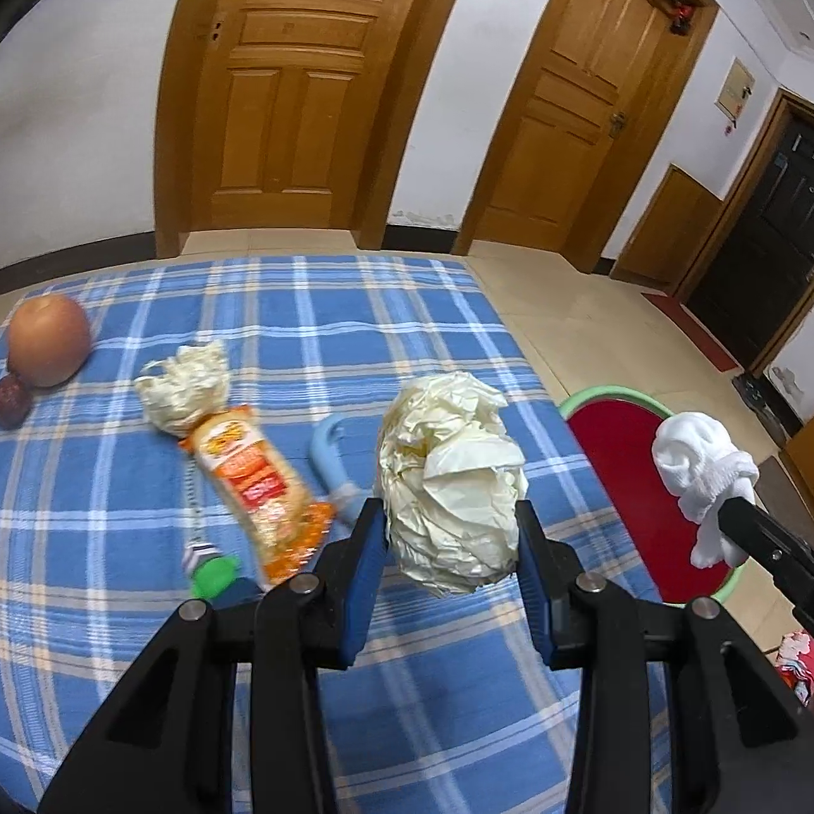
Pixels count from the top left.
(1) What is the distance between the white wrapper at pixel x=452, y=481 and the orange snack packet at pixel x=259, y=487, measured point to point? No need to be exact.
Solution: The distance is about 5 inches.
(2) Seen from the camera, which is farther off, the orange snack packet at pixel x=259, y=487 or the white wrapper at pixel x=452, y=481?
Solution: The orange snack packet lies farther out.
